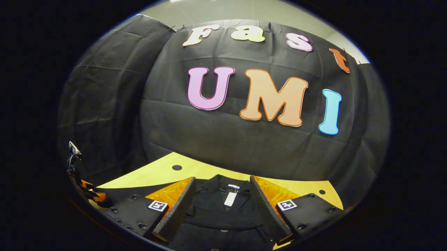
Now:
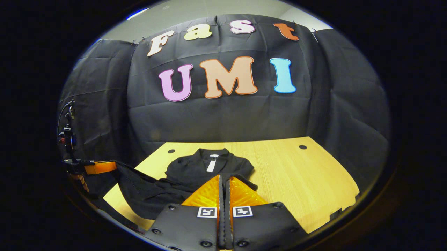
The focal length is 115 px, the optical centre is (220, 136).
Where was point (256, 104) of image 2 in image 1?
[294, 140]
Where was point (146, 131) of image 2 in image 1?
[154, 132]
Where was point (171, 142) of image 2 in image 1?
[180, 154]
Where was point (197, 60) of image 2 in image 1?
[241, 65]
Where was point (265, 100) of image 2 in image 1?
[305, 138]
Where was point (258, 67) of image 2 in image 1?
[310, 96]
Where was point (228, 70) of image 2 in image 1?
[277, 90]
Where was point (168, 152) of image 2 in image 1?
[173, 167]
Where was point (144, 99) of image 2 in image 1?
[162, 94]
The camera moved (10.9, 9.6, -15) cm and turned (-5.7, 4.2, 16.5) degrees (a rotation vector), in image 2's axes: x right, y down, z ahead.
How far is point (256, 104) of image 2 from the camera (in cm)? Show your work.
In image 1: (294, 140)
Lens distortion: too large to triangulate
Estimated depth ≈ 69.2 cm
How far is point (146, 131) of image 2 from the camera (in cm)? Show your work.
In image 1: (154, 132)
Lens distortion: too large to triangulate
Estimated depth ≈ 88.9 cm
